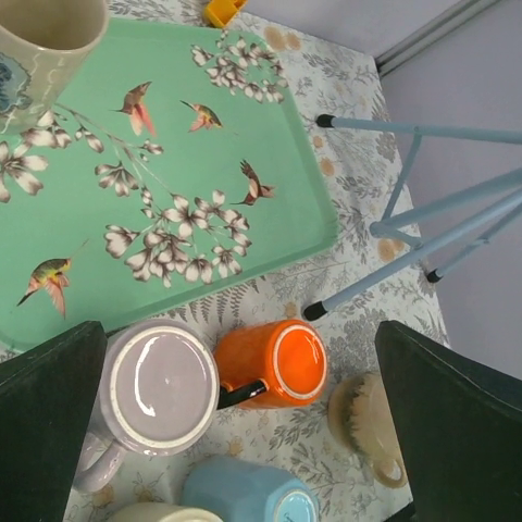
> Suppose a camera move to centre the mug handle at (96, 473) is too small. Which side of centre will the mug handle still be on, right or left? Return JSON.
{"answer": "left"}
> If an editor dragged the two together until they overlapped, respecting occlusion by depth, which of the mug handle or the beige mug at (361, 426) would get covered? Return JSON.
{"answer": "the beige mug"}
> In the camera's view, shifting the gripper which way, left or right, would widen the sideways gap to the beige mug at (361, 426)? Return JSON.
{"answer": "left"}
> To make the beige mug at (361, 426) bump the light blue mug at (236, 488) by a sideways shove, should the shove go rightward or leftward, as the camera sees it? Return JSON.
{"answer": "leftward"}
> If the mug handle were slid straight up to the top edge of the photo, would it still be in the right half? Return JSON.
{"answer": "no"}
